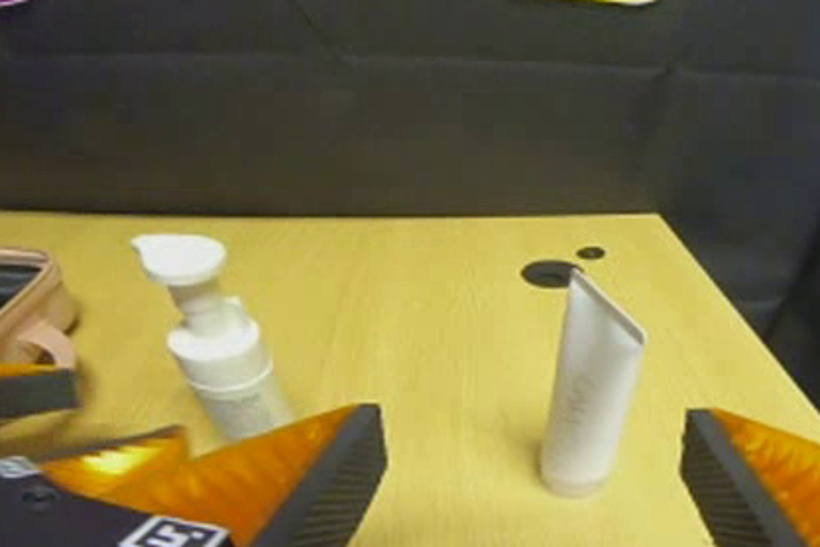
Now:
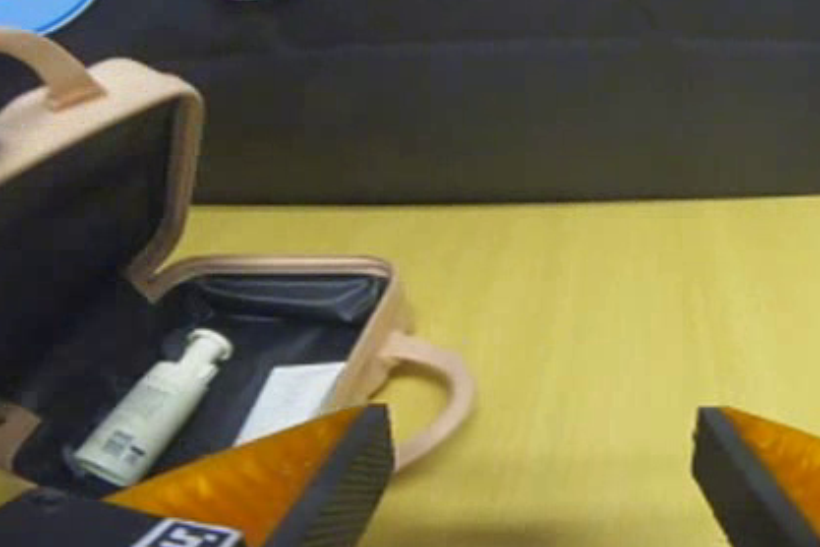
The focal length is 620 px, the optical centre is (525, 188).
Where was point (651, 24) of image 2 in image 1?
[320, 40]
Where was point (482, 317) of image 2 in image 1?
[143, 319]
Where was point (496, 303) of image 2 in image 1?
[156, 305]
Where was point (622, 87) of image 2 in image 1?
[293, 102]
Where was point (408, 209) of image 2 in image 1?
[113, 220]
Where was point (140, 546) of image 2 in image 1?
on the gripper
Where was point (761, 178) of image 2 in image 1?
[442, 196]
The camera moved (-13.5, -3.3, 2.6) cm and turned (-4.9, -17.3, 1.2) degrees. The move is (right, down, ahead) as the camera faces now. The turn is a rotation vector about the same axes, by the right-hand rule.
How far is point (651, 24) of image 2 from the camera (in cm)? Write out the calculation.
Match in image 1: (320, 40)
Lens distortion: too large to triangulate
Estimated depth ≈ 51.2 cm
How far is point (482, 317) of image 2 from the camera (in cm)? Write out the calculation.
Match in image 1: (143, 319)
Lens distortion: too large to triangulate
Estimated depth ≈ 48.3 cm
